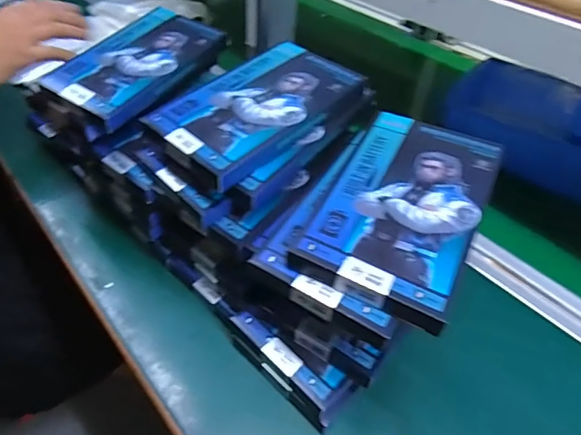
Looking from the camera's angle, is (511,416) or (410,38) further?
(410,38)

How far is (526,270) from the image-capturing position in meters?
0.478

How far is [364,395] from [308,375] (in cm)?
6.4

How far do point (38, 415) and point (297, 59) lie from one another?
2.852 feet

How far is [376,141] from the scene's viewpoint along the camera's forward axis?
1.176 ft

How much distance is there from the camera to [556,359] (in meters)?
0.419

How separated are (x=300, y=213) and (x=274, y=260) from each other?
0.045m

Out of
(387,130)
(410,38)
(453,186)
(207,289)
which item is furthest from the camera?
(410,38)

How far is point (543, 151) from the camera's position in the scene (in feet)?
1.706

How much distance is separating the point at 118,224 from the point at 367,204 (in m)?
0.283

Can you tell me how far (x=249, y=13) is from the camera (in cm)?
50.0

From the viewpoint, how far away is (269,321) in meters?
0.371

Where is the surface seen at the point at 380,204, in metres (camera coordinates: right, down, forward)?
(0.058, -0.010, 0.320)

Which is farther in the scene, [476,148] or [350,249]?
[476,148]

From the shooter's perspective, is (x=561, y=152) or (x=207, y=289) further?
(x=561, y=152)

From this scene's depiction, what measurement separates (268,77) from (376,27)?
0.470m

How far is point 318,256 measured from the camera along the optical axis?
0.952 feet

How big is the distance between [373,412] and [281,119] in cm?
23.4

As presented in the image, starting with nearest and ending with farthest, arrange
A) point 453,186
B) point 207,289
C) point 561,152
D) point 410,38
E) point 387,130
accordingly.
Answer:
point 453,186 → point 387,130 → point 207,289 → point 561,152 → point 410,38

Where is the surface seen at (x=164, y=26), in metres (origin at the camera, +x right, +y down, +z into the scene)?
(-0.128, -0.194, 0.440)

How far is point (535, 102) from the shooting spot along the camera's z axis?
580 mm

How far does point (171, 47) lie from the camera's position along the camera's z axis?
421mm

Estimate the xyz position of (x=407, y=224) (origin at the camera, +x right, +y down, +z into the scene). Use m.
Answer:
(0.072, 0.003, 0.310)
